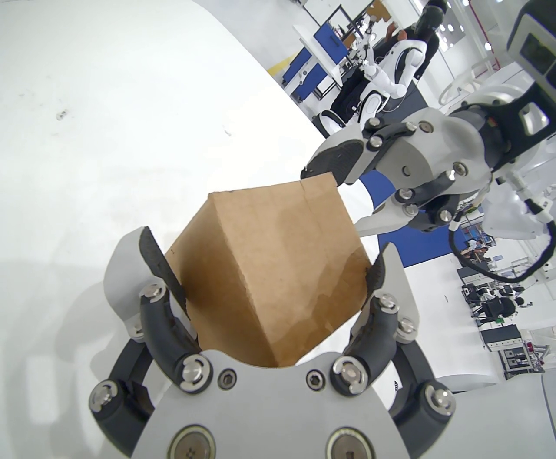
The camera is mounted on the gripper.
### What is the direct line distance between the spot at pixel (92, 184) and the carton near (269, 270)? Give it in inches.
roughly 5 in

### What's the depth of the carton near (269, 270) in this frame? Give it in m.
I'd say 0.09 m.

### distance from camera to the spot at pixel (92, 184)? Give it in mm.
133 mm from the camera.

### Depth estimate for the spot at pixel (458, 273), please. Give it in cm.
The depth is 482 cm.

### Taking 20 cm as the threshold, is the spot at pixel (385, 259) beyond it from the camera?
no

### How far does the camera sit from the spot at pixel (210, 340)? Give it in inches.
About 4 in.

